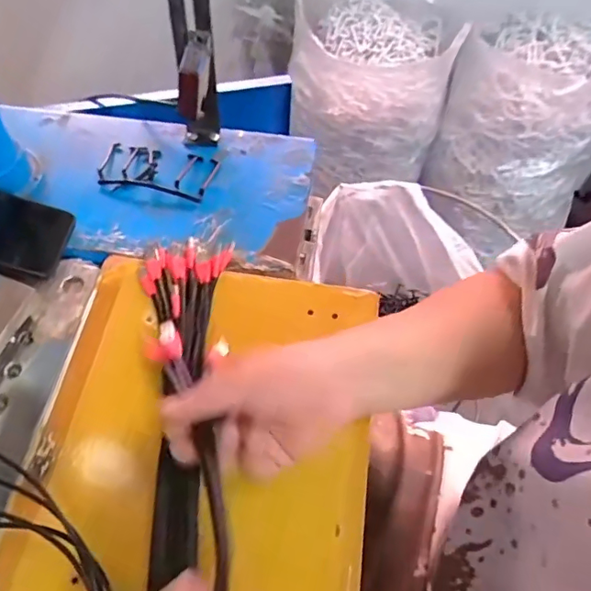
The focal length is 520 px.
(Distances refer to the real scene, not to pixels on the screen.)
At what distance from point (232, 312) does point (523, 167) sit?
863 millimetres

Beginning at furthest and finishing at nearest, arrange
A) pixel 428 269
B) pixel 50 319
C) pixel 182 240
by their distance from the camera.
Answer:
pixel 428 269 → pixel 182 240 → pixel 50 319

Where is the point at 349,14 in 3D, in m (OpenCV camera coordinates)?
(0.101, -0.554, 1.049)

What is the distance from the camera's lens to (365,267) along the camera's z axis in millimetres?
1045

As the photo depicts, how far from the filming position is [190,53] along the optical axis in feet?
1.528

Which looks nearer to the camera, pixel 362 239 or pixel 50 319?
pixel 50 319

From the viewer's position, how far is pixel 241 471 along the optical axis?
14.30 inches

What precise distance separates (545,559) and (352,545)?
121 millimetres

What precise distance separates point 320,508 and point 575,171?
40.37 inches

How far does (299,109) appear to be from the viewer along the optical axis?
1164 millimetres

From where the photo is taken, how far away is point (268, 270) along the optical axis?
48.8 centimetres

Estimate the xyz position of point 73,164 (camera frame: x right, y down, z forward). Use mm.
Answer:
(-240, -142, 544)

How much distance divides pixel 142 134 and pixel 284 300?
263mm

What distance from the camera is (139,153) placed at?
0.558 meters

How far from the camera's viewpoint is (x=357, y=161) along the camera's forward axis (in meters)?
1.168

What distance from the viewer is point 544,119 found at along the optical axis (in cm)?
104.1

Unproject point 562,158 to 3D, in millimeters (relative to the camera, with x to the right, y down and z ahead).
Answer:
(526, -274, 1104)

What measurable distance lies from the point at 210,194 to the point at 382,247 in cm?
52.6

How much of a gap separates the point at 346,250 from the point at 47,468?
72.5cm

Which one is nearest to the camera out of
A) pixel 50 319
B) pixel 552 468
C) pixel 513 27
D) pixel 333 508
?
pixel 552 468

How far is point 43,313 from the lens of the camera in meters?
0.450

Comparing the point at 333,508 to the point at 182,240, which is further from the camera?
the point at 182,240
